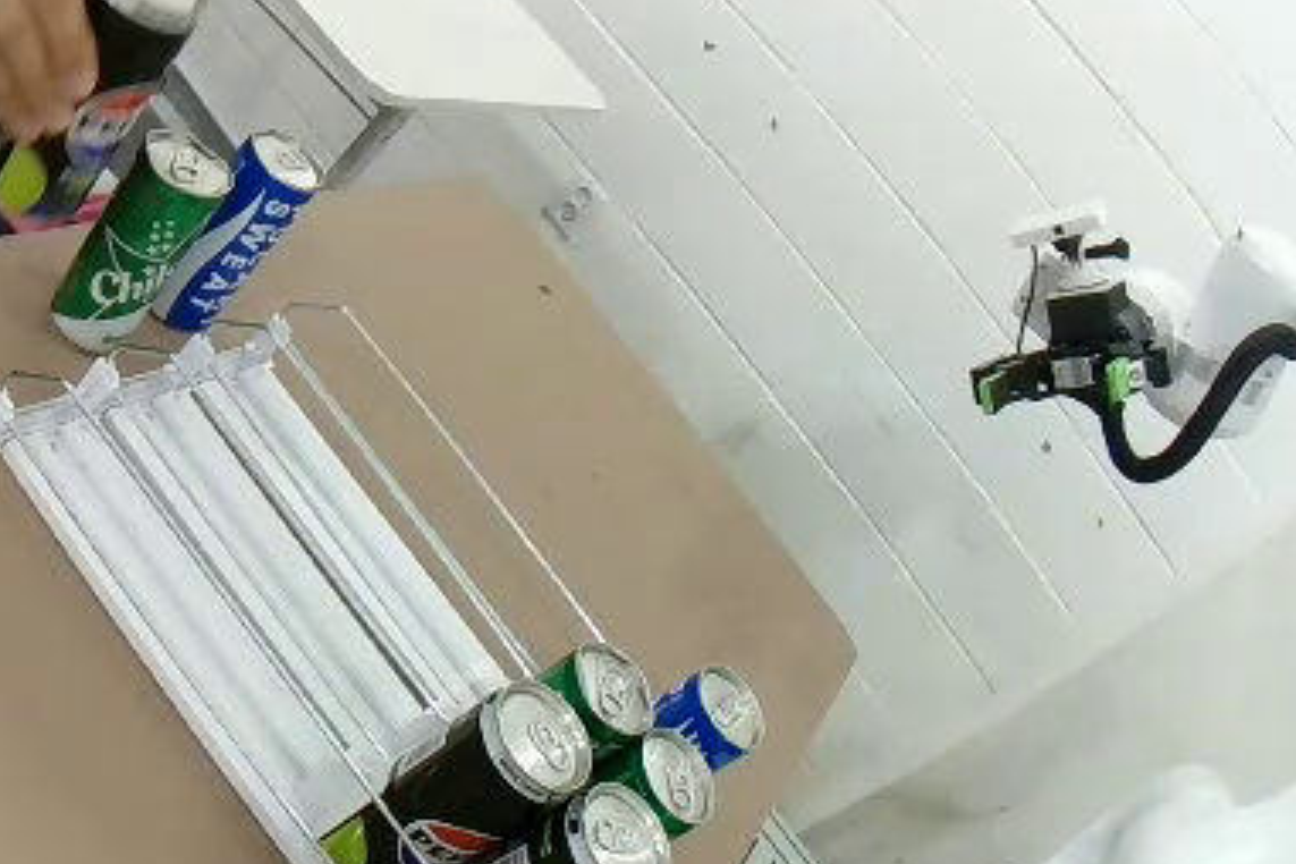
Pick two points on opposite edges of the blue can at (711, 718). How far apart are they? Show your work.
True span ≈ 4.7 cm
Edge pixels: (687, 682), (736, 756)
Span in the image = √((736 - 687)² + (756 - 682)²) = 89 px
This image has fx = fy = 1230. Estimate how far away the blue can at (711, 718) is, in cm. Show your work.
Distance = focal length × true span / span in the image = 1230 × 4.7 / 89 = 65.0 cm
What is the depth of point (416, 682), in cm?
70.0
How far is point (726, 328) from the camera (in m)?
2.075
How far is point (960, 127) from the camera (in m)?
1.765
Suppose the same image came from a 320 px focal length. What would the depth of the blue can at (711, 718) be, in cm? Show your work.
Distance = focal length × true span / span in the image = 320 × 4.7 / 89 = 16.9 cm
